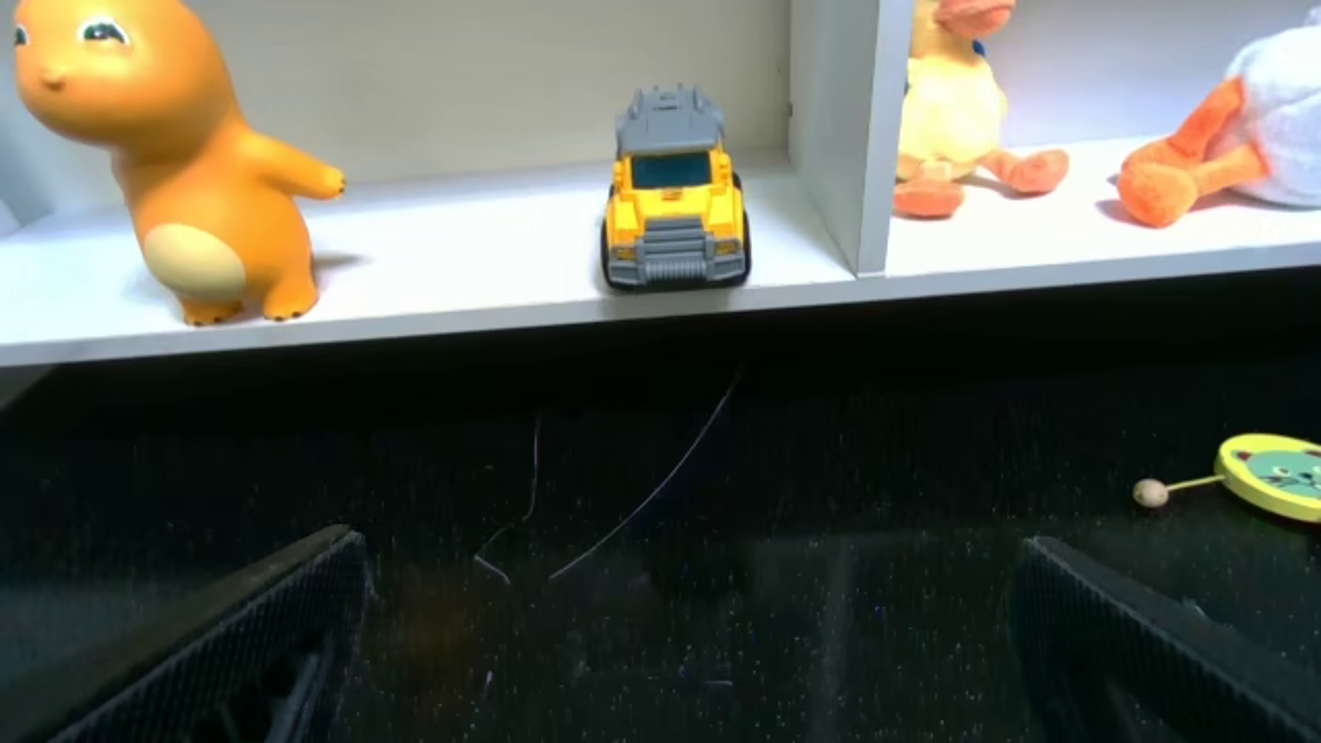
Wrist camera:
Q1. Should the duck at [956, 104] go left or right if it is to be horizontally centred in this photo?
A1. left

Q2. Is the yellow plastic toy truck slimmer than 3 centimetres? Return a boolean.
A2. false

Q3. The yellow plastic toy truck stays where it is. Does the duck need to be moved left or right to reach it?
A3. left

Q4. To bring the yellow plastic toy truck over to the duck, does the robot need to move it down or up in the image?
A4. up

